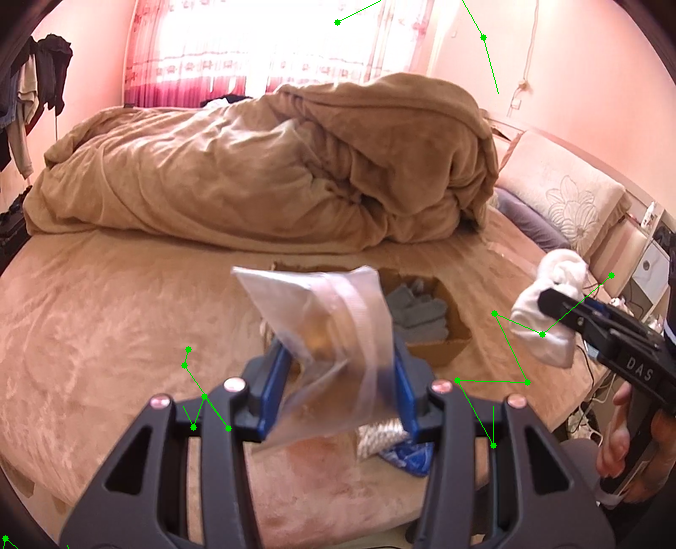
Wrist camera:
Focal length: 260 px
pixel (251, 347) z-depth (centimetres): 29.4
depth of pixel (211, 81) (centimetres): 176.5
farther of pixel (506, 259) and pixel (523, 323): pixel (506, 259)
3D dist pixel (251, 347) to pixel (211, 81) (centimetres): 267.0
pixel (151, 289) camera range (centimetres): 32.0
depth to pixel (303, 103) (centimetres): 43.0
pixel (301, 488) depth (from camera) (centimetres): 18.6
